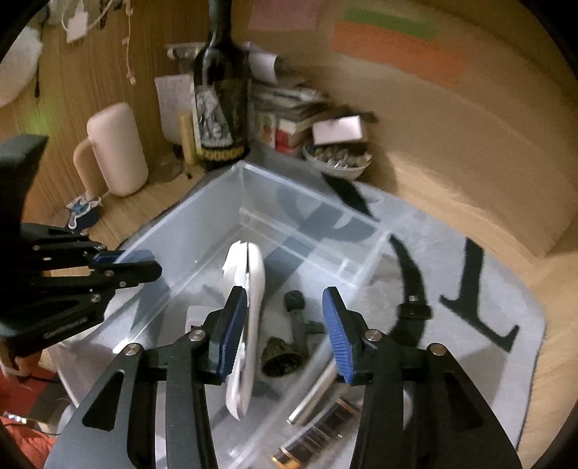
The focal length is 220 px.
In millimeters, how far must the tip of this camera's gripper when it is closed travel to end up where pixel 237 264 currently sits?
67

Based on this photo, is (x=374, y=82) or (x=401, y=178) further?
(x=401, y=178)

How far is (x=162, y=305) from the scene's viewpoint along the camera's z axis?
19.4 centimetres

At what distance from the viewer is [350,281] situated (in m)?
0.221

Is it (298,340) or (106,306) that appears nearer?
(106,306)

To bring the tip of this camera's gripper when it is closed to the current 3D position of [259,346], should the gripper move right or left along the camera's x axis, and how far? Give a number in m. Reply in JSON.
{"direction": "left", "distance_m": 0.022}

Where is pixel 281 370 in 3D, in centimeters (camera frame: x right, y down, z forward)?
(-0.2, 10.8, 16.0)

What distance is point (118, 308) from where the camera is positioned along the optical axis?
181 mm

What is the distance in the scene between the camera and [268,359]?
0.505 feet

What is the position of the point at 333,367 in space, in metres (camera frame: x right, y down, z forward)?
(0.041, 0.105, 0.159)

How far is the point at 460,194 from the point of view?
0.283m

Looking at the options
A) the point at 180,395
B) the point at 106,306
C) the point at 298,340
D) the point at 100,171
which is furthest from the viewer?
the point at 100,171

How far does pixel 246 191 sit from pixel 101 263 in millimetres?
166

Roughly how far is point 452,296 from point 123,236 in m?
0.445

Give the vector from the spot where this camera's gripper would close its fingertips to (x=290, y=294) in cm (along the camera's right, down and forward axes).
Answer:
(0.5, 1.2, 6.2)

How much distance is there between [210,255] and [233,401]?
15.4 centimetres

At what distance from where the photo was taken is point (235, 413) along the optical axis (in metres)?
0.120

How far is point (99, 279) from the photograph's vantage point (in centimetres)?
10.8

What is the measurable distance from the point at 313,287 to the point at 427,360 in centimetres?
16.4

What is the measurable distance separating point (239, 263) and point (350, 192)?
20.2 cm

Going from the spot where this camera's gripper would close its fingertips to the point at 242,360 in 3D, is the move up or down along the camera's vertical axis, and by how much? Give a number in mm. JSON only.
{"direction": "down", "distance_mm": 50}

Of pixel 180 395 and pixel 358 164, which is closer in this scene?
pixel 180 395

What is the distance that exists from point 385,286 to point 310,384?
0.131 m

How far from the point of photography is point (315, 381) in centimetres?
15.8

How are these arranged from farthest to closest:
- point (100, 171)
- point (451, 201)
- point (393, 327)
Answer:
point (451, 201) > point (100, 171) > point (393, 327)

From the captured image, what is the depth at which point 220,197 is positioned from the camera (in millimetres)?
217

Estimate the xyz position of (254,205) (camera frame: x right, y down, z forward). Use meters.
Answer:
(-0.033, -0.039, 0.250)
